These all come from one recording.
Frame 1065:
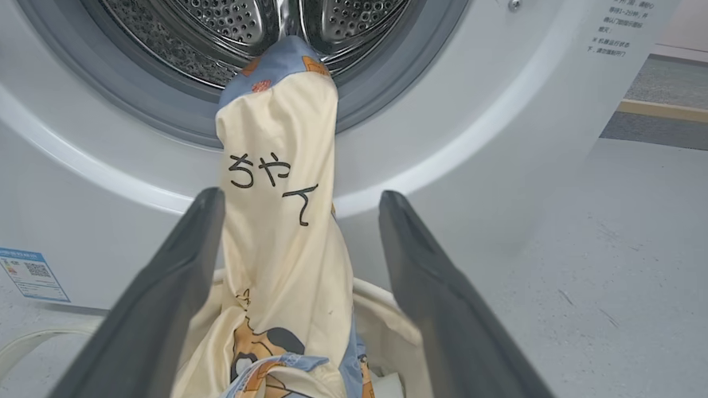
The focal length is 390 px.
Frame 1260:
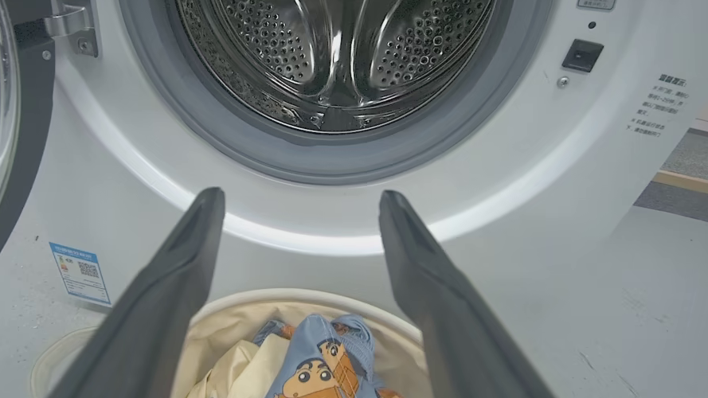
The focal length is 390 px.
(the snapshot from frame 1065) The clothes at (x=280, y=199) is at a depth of 32.0 centimeters.
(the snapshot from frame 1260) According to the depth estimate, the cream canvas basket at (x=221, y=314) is 39.4 centimeters from the camera.
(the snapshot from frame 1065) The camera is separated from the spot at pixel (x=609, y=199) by 91.0 centimeters.
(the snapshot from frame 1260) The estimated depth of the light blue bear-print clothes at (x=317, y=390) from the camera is 31.7 centimeters.
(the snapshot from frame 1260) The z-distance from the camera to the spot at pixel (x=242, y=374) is 34.2 centimeters.
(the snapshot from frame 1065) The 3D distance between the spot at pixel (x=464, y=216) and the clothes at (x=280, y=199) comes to 17.7 centimeters.
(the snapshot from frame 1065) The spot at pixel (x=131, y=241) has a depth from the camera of 41.1 centimeters.
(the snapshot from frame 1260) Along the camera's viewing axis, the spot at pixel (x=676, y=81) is 28.6 centimeters out.
